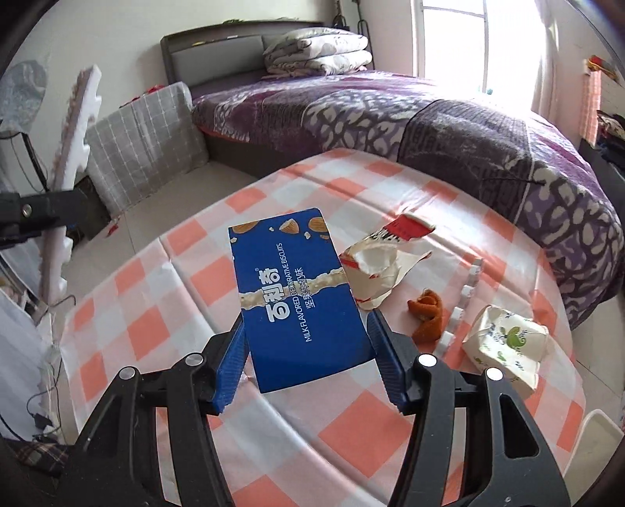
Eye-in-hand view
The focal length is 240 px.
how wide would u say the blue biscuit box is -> 0.052 m
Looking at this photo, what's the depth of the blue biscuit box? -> 0.111 m
